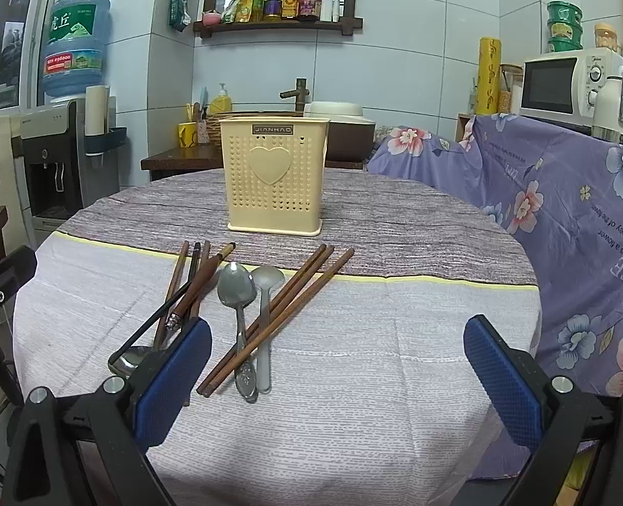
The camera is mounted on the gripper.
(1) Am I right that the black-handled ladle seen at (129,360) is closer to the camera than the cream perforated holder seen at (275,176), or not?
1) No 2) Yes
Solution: 2
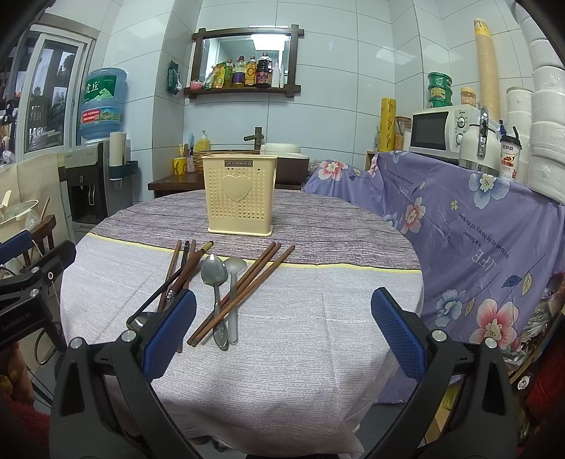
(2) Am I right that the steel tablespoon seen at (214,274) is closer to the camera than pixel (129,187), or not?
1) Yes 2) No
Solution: 1
